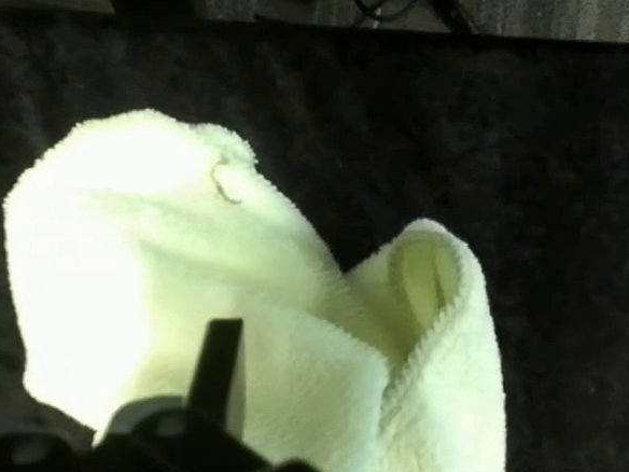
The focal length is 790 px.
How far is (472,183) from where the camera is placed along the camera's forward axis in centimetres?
26.0

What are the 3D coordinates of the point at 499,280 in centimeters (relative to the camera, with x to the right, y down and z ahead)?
(6.1, 1.5, 26.2)

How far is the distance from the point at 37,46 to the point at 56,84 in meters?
0.013

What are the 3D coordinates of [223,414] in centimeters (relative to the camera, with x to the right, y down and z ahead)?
(-1.5, 2.8, 12.6)

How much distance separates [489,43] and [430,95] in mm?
26

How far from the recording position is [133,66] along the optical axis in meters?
0.248

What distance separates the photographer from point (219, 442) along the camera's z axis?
111 mm

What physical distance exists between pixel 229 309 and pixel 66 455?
76 millimetres

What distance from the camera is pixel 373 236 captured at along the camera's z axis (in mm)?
257

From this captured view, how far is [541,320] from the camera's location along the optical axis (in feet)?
0.866

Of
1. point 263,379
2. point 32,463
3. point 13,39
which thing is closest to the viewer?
point 32,463

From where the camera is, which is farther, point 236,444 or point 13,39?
point 13,39

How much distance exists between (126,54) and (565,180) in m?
0.148

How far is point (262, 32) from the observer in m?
0.252

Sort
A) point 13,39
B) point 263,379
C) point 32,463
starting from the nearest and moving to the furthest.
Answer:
1. point 32,463
2. point 263,379
3. point 13,39

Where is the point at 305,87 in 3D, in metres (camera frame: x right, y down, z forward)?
(-0.003, -0.047, 0.253)

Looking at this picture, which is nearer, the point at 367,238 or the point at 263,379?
the point at 263,379

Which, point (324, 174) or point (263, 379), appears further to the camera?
point (324, 174)

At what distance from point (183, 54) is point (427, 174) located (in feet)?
0.285

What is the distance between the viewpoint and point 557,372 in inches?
10.45

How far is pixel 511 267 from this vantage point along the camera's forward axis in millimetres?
262

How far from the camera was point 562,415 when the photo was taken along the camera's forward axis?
26.6cm

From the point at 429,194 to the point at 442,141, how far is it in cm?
1.8
